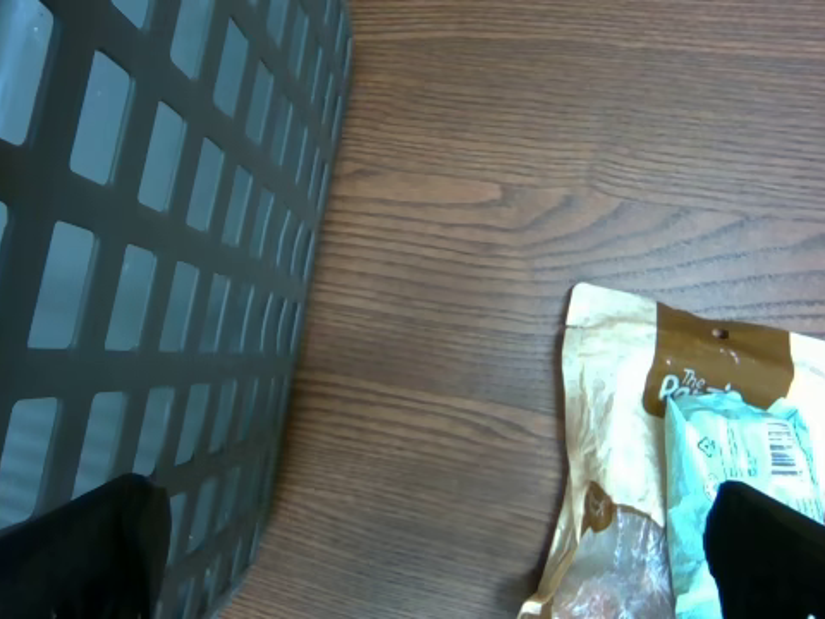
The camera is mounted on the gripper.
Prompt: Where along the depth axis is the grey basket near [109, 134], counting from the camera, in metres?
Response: ~0.120 meters

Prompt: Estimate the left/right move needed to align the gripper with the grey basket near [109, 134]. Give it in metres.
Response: 0.068 meters to the left

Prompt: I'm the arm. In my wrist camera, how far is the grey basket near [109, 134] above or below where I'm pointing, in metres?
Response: 0.054 meters up

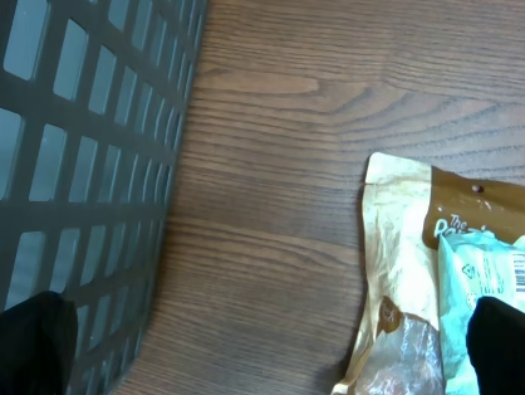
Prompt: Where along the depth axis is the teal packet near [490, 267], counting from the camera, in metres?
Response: ~0.246 meters

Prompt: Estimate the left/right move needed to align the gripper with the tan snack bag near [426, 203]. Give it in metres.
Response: 0.109 meters to the right

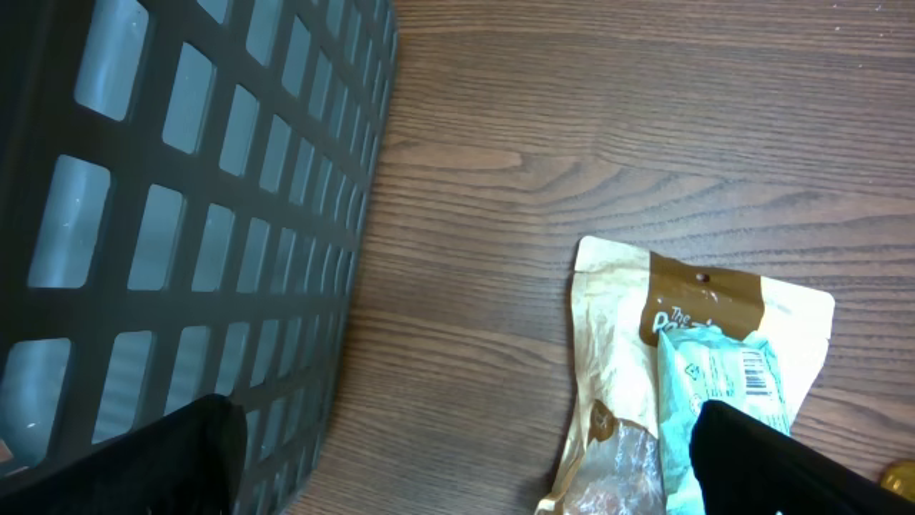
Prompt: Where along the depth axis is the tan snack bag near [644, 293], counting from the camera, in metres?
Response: ~0.272 meters

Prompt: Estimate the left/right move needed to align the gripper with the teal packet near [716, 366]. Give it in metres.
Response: 0.138 meters to the right

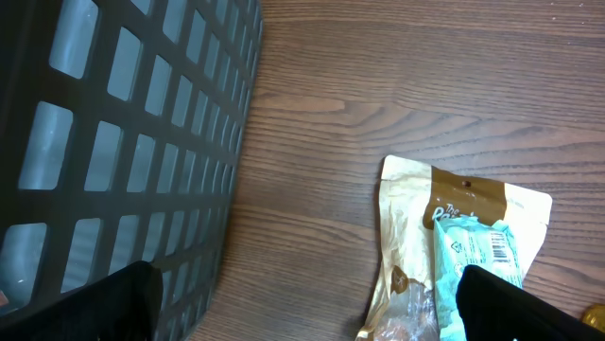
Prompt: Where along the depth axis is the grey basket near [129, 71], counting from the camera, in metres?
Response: ~0.121 meters

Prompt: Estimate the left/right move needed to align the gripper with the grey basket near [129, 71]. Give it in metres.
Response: 0.068 meters to the left

